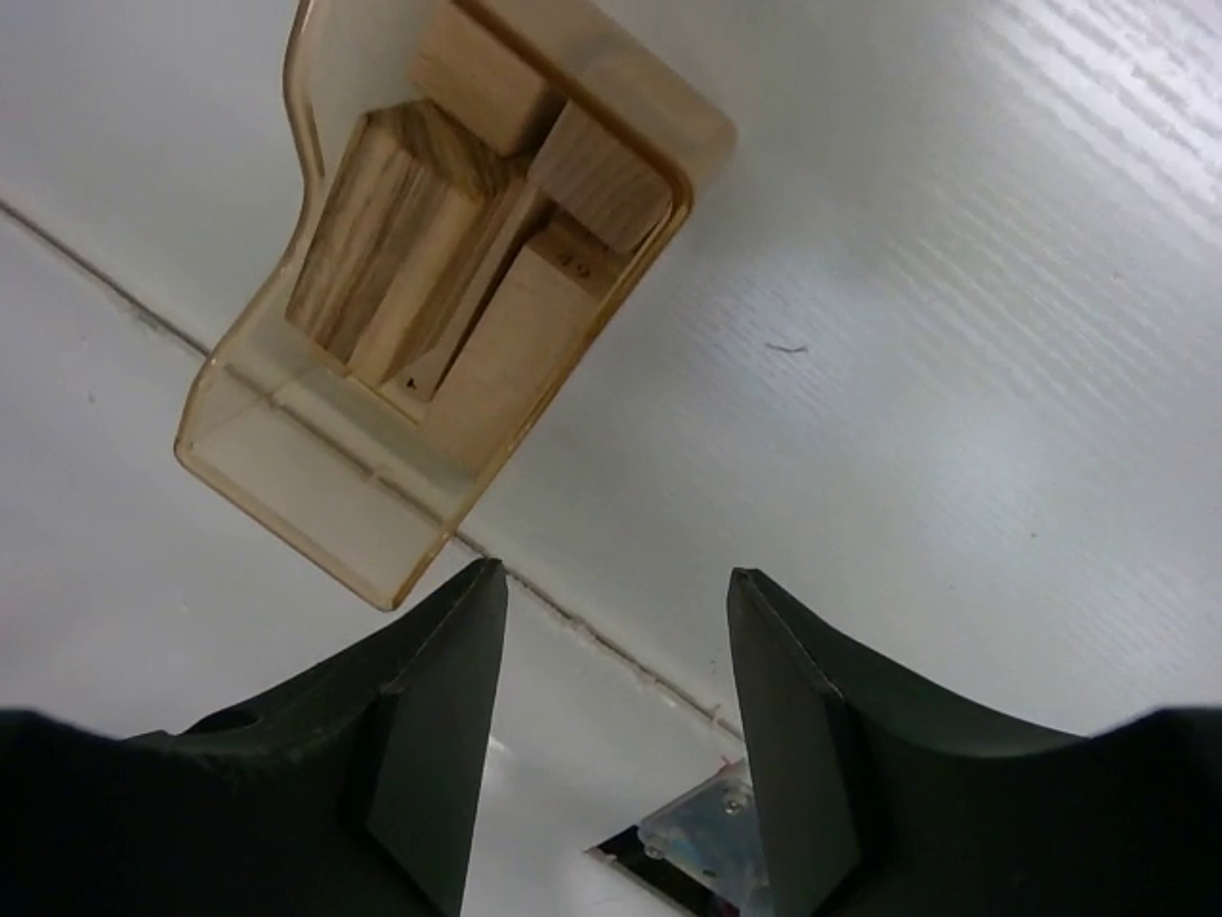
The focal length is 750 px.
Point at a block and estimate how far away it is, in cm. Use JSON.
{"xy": [464, 67], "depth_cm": 16.0}
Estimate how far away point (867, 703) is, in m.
0.077
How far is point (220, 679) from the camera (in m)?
0.394
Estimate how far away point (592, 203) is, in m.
0.169
